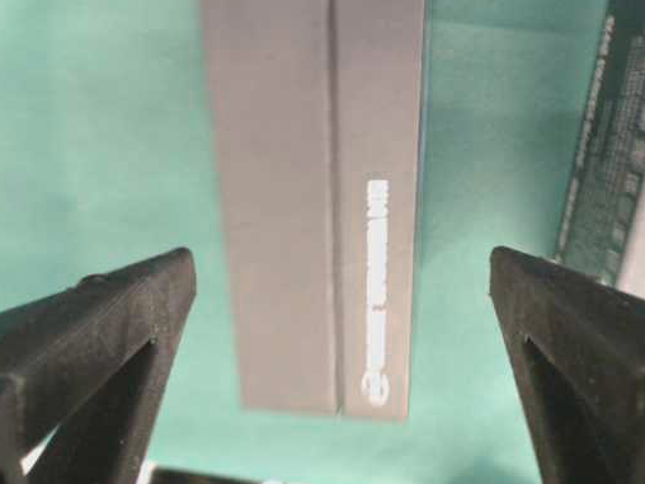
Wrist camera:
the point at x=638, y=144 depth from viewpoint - 8.4 inches
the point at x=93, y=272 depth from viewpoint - 13.9 inches
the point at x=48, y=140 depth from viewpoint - 12.7 inches
